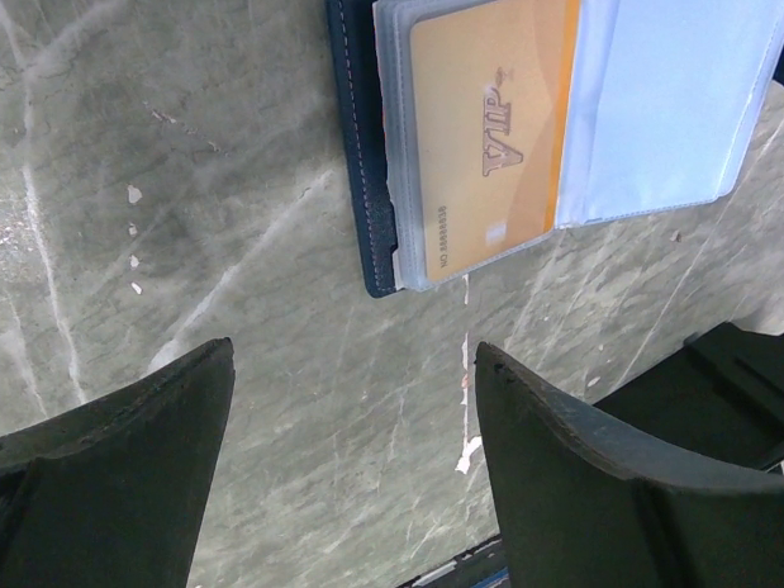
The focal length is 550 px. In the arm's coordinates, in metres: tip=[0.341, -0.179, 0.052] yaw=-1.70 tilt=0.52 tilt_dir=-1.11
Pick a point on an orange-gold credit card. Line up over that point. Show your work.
Orange-gold credit card: at (489, 50)
Spot straight below the gripper: (302, 273)
Error right in the image: about 0.052 m
Error up in the image: about 0.068 m
Image right, in the arm's axes = (cos(yaw), sin(yaw)) = (cos(-1.70), sin(-1.70)) = (-0.129, -0.992)
Image up, in the arm's axes = (-sin(yaw), cos(yaw)) = (0.992, -0.129)
Move = error right * image right + error up * image up = 0.052 * (-0.129, -0.992) + 0.068 * (0.992, -0.129) = (0.061, -0.060) m
New position = tip + move = (0.341, -0.179) + (0.061, -0.060) = (0.402, -0.239) m
Length of the move = sqrt(0.061^2 + (-0.060)^2) = 0.086 m
Lined up to begin with (within 0.02 m)? 0.086 >= 0.02, so no
